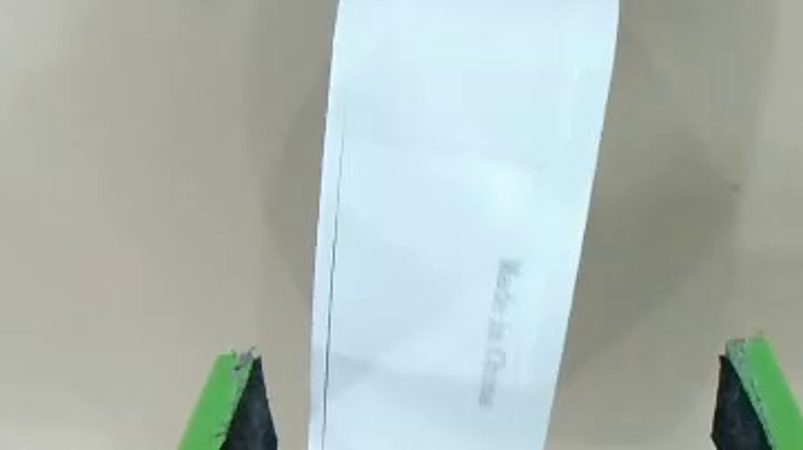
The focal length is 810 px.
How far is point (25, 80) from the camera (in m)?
0.202
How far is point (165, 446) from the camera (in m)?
0.235
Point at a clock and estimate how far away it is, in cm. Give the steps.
Location: (455, 251)
Endpoints: (318, 239), (575, 275)
Size in pixels = √((575 − 318)² + (275 − 239)²) = 260 px
Real size ≈ 4.5 cm
Distance = focal length × real size / size in pixels = 810 × 4.5 / 260 = 14.0 cm
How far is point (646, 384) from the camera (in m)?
0.224
